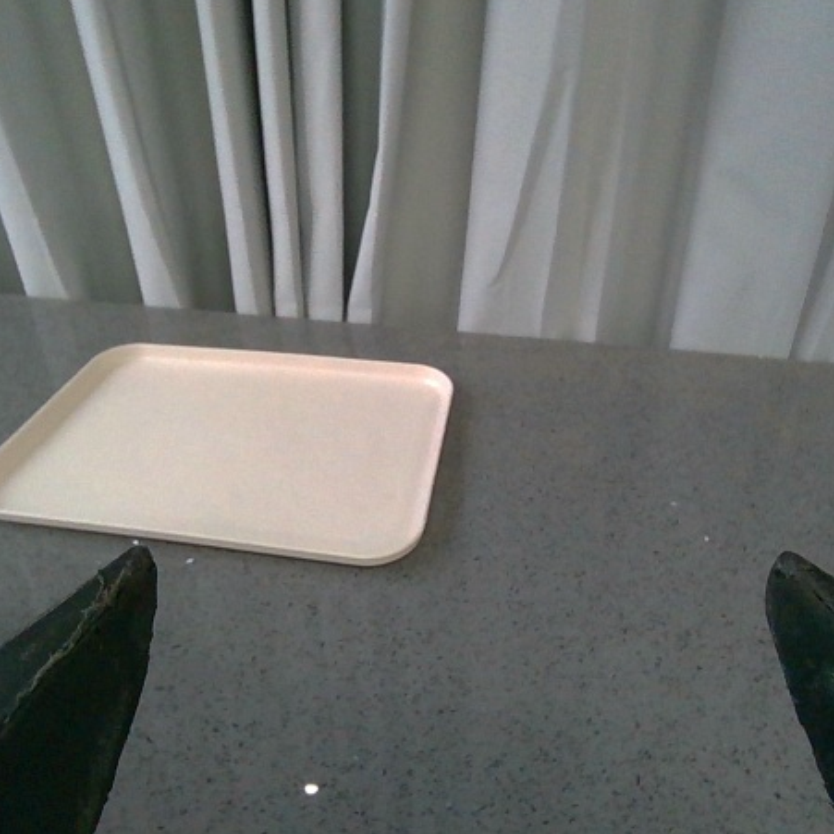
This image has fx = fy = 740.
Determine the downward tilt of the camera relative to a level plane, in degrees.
33°
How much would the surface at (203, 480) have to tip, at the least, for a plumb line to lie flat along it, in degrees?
89°
